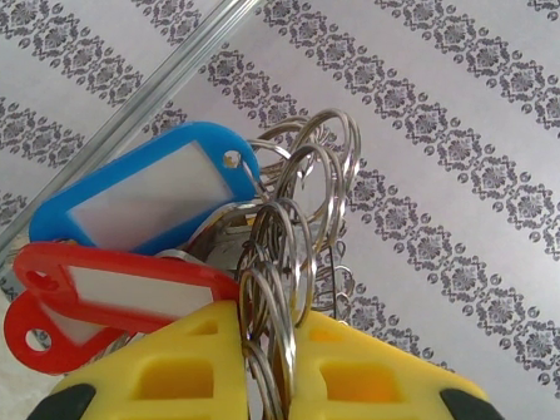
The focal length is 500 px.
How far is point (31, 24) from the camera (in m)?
0.570
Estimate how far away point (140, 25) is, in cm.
70.5
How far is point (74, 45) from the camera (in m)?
0.640
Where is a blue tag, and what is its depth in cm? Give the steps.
Pixel: (142, 203)
Edges: (76, 241), (248, 146)
Apparent size = √((248 − 76)² + (241 − 146)²) = 196 px
True size ≈ 4.4 cm
Depth = focal length × true size / apparent size = 500 × 4.4 / 196 = 11.2 cm
